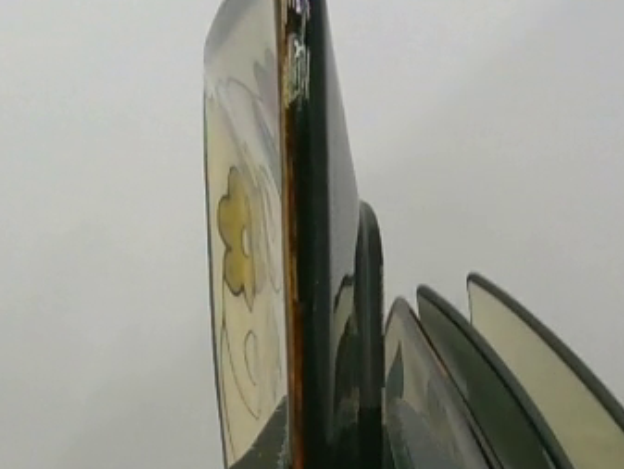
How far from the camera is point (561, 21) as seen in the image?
40.2 centimetres

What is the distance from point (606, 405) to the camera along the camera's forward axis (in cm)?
20.6

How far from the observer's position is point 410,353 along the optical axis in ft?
0.93

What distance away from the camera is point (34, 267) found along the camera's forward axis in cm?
48.0

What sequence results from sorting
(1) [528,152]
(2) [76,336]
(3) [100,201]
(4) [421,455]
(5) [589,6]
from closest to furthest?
(4) [421,455]
(5) [589,6]
(1) [528,152]
(3) [100,201]
(2) [76,336]

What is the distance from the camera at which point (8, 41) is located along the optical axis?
434 mm

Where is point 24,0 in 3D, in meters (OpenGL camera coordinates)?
(-0.158, 0.127, -0.426)

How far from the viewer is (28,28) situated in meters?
0.43

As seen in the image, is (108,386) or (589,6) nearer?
(589,6)

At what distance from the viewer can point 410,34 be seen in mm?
414

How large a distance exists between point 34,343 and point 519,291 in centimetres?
32.6

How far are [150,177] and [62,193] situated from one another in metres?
0.06

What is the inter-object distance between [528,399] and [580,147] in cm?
24.9

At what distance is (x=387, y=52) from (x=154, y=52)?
132 mm

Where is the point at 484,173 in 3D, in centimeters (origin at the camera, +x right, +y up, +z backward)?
(10.3, 3.6, -43.3)

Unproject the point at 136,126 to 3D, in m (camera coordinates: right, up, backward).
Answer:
(-0.103, 0.062, -0.445)

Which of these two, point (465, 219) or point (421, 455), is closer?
point (421, 455)

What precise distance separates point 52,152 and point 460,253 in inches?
10.03

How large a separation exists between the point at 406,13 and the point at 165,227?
19.1 centimetres

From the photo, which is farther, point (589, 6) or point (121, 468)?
point (121, 468)

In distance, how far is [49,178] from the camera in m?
0.46

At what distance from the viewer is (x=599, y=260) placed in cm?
44.2

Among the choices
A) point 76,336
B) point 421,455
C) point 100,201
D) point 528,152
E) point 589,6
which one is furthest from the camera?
point 76,336
